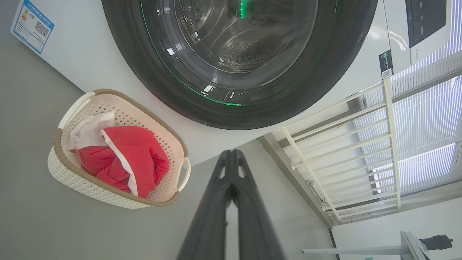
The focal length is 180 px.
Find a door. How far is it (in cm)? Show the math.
Pixel: (325, 72)
Edges: (128, 65), (350, 65)
Size in pixels = 350 - 128 = 222 px
True size ≈ 44.9 cm
Depth = focal length · true size / size in pixels = 180 · 44.9 / 222 = 36.4 cm
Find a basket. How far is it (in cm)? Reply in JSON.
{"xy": [90, 186], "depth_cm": 33.2}
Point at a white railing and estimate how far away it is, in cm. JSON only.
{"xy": [392, 144], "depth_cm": 156.1}
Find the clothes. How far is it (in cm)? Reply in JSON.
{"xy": [130, 155], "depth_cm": 38.3}
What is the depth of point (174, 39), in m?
0.388
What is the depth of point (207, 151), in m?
0.584
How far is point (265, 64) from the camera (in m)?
0.400
